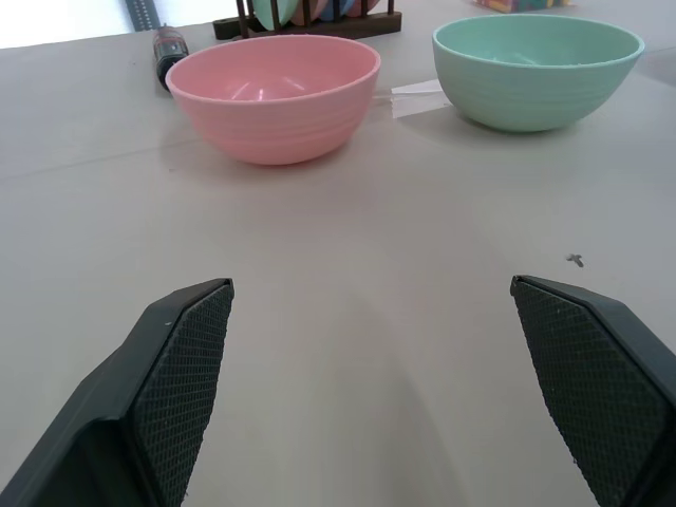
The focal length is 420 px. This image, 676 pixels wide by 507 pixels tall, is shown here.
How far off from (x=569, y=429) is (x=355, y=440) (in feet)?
0.26

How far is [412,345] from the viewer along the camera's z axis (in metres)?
0.17

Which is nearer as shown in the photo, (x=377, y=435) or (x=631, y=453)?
(x=631, y=453)

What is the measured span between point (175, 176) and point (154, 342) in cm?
26.2

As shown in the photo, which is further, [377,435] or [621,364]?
[377,435]

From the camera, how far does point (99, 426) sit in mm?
55

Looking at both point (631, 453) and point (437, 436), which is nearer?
point (631, 453)

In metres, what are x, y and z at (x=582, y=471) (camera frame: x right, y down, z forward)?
(0.044, 0.038, 0.074)

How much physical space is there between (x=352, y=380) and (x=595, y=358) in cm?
10.0

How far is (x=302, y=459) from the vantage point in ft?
0.45

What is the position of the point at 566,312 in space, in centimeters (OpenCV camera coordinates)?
(4.4, 1.0, 7.9)

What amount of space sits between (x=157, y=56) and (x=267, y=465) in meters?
0.42

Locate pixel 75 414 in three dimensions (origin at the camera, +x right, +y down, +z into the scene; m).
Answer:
(-0.036, 0.021, 0.057)

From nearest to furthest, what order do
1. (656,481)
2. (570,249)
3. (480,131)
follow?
(656,481) < (570,249) < (480,131)

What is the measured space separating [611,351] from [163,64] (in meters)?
0.44

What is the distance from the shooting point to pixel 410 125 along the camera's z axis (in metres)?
0.34

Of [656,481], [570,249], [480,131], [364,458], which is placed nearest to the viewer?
[656,481]

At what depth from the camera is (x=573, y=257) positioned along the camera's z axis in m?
0.21

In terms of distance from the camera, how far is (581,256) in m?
0.21

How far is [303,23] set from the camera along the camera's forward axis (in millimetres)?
500

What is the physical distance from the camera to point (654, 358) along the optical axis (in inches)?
2.47

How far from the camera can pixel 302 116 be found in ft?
0.80
